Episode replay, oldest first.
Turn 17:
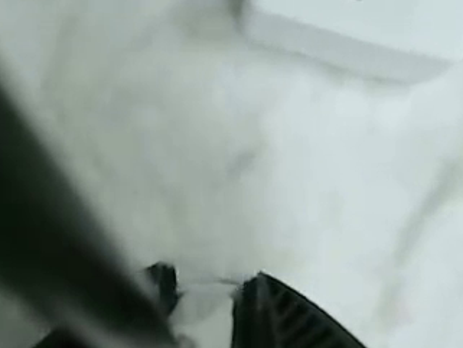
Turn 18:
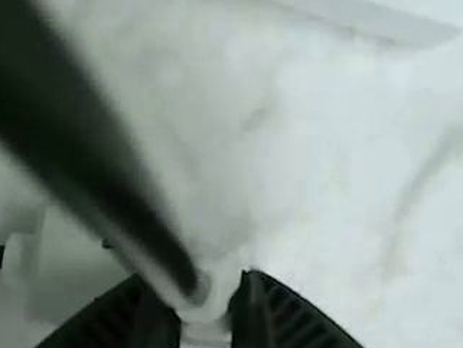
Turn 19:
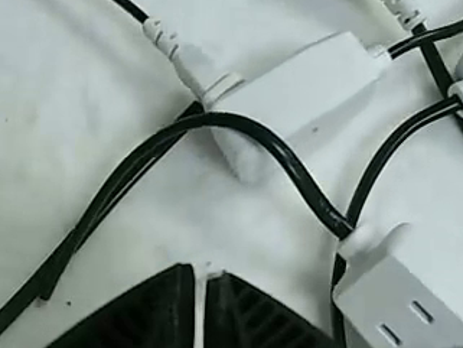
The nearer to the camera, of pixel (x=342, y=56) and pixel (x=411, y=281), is pixel (x=411, y=281).
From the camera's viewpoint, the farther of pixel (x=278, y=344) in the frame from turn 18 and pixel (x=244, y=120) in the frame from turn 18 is pixel (x=244, y=120) in the frame from turn 18.
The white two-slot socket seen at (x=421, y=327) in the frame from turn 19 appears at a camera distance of 16.4 cm.
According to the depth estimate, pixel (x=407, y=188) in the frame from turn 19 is 21.0 cm from the camera.
